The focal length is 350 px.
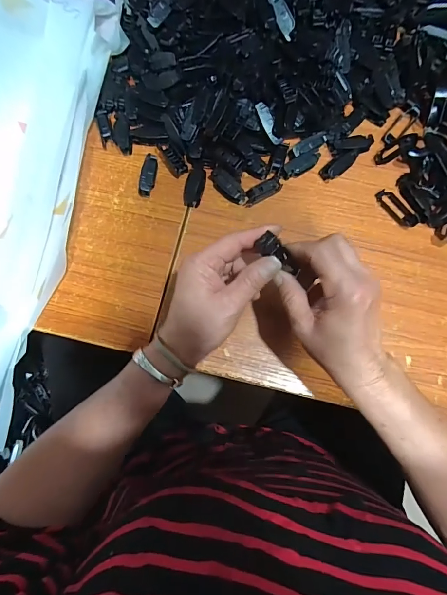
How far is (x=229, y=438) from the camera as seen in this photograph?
0.431 meters

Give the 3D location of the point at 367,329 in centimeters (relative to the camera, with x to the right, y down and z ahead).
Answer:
(11.6, 2.6, 27.8)

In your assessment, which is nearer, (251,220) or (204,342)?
(204,342)

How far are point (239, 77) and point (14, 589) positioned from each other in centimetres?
46.8

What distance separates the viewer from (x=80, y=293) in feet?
1.294

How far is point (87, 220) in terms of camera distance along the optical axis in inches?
16.21

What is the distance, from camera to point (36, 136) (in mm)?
380

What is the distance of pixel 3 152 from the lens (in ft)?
1.337

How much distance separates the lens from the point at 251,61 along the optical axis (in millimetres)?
384

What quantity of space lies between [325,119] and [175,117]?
177 mm

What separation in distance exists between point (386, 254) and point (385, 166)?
114mm

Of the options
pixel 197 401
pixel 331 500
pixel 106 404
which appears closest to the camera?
pixel 331 500

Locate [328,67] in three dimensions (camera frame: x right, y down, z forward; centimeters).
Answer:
(12.1, -26.5, 39.7)

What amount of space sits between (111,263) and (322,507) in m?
0.317

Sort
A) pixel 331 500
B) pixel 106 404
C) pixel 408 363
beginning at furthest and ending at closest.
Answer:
pixel 408 363 > pixel 106 404 > pixel 331 500

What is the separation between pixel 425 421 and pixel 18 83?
54.6 cm

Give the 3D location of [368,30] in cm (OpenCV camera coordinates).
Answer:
(18.3, -33.9, 43.8)

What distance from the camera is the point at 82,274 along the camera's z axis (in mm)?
400

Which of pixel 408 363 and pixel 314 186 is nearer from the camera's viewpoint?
pixel 408 363

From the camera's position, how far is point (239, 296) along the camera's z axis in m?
0.290

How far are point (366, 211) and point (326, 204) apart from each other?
0.159 feet

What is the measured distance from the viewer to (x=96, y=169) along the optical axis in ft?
1.397
